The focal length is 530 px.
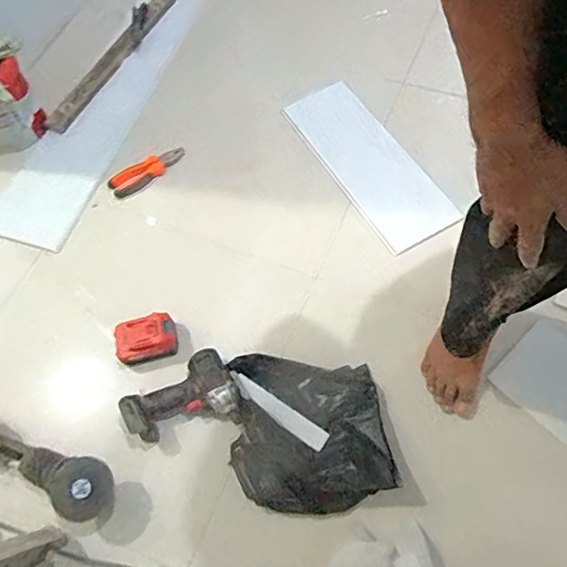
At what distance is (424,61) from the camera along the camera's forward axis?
1393mm

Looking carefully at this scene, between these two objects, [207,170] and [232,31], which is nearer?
[207,170]

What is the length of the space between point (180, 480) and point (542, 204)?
757 mm

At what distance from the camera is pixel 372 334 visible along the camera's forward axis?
1091 millimetres

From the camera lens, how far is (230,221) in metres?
1.211

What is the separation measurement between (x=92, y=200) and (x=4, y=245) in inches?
8.60

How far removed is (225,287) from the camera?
1129 mm

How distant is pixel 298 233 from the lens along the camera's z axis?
1179 millimetres

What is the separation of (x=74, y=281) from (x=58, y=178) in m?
0.293

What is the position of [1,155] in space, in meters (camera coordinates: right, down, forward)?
(-0.696, -0.316, 1.293)

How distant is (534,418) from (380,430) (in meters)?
0.316

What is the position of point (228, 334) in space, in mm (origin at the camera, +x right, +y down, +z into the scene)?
(-112, 103, 1064)

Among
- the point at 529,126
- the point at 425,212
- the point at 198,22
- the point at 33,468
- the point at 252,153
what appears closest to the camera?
the point at 529,126

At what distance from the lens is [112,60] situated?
140.8 cm

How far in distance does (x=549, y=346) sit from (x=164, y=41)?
126.7 cm

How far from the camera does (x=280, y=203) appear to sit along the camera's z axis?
1.226 metres

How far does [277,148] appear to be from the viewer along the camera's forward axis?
4.272 ft

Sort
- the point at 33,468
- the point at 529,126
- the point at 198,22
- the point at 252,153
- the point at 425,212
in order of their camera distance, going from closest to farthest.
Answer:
the point at 529,126 → the point at 33,468 → the point at 425,212 → the point at 252,153 → the point at 198,22

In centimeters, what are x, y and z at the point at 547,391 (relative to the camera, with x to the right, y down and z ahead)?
(51.2, 20.9, 101.9)

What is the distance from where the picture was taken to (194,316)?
1.089 m

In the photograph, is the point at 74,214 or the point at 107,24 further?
the point at 107,24

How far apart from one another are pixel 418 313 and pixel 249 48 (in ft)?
2.995

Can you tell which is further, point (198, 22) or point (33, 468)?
point (198, 22)
